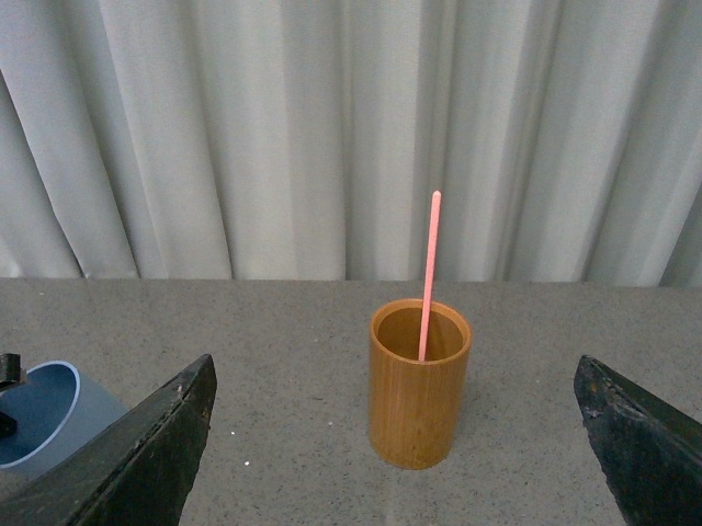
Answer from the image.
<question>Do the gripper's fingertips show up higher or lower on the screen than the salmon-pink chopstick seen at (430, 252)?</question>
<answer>lower</answer>
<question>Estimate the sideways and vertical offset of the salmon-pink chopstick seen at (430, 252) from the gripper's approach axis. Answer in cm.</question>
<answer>right by 5.9 centimetres; down by 10.7 centimetres</answer>
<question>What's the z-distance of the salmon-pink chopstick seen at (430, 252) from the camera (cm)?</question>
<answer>37.7 centimetres</answer>
